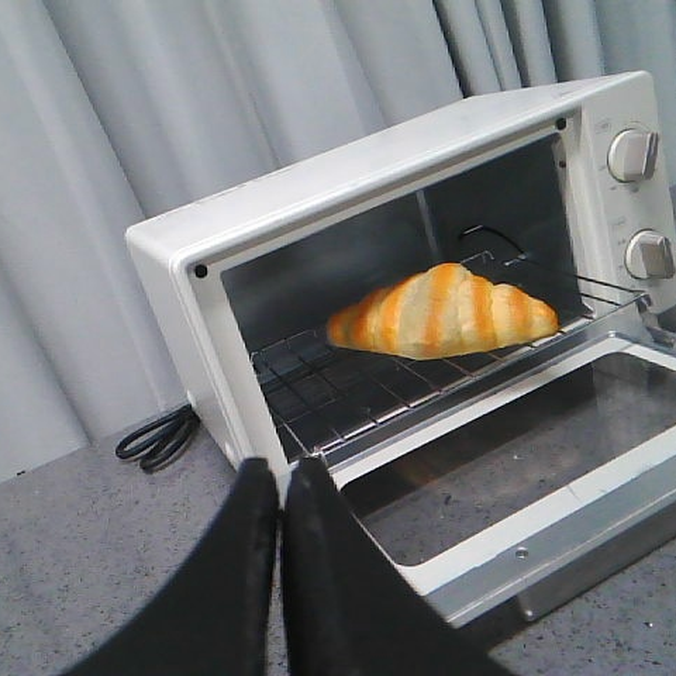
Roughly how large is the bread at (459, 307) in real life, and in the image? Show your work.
Actual size ≈ 14.9 cm
Edge pixels: (327, 327), (532, 297)
Apparent size = √((532 - 327)² + (327 - 297)²) = 207 px
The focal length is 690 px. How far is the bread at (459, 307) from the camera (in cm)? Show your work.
Depth = focal length · actual size / apparent size = 690 · 14.9 / 207 = 49.7 cm
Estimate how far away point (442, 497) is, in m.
0.443
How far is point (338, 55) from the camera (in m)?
0.693
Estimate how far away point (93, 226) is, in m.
0.652
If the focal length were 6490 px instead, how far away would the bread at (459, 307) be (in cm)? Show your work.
Depth = focal length · actual size / apparent size = 6490 · 14.9 / 207 = 467.2 cm
